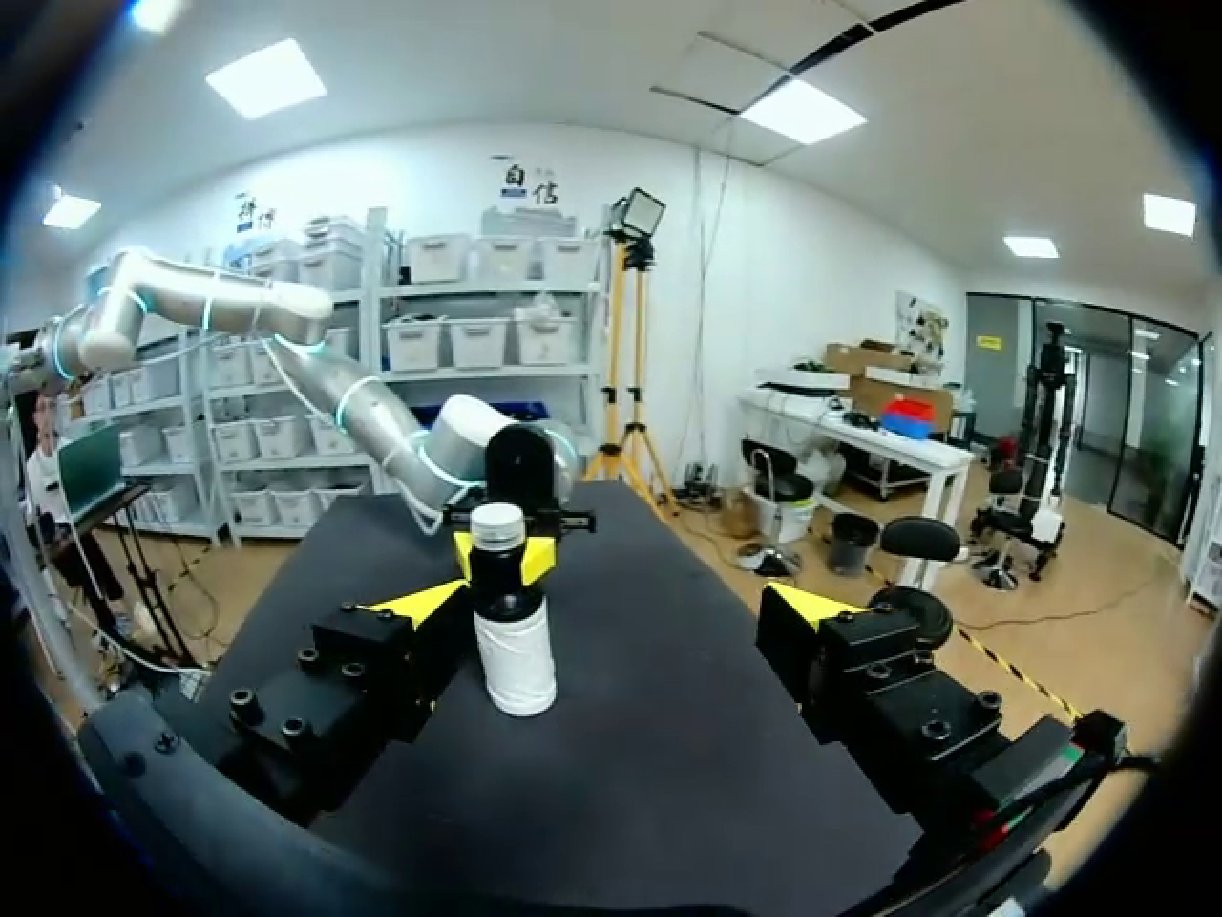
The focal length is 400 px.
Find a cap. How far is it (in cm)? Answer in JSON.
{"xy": [499, 524], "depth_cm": 27.1}
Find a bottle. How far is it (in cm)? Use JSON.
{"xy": [510, 610], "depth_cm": 27.7}
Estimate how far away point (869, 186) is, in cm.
227.5
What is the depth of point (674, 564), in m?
0.591
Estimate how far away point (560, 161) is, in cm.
204.6
